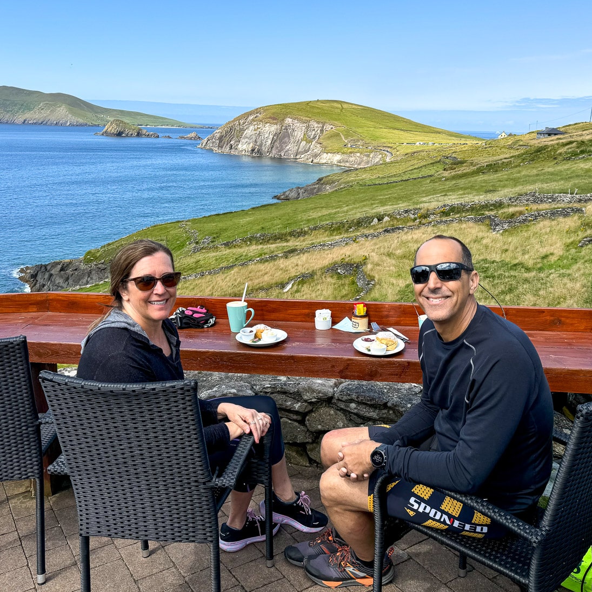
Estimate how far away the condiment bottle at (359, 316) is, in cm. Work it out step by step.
Edge pixels: (359, 302), (359, 330)
Actual size ≈ 19.8 cm
Size in the image = 330 - 302 = 28 px
Focal length ≈ 560 px
Depth = focal length × actual size / size in the image = 560 × 19.8 / 28 = 396.0 cm
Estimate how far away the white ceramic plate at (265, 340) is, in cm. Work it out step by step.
Edge pixels: (235, 338), (287, 337)
Actual size ≈ 33.7 cm
Size in the image = √((287 - 235)² + (338 - 337)²) = 52 px
Depth = focal length × actual size / size in the image = 560 × 33.7 / 52 = 362.9 cm
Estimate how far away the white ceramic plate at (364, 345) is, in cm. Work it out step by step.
Edge pixels: (352, 343), (403, 348)
Actual size ≈ 32.5 cm
Size in the image = √((403 - 352)² + (348 - 343)²) = 51 px
Depth = focal length × actual size / size in the image = 560 × 32.5 / 51 = 356.9 cm
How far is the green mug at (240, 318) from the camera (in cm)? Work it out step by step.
Edge pixels: (237, 301), (237, 332)
Actual size ≈ 22.5 cm
Size in the image = 332 - 301 = 31 px
Depth = focal length × actual size / size in the image = 560 × 22.5 / 31 = 406.5 cm
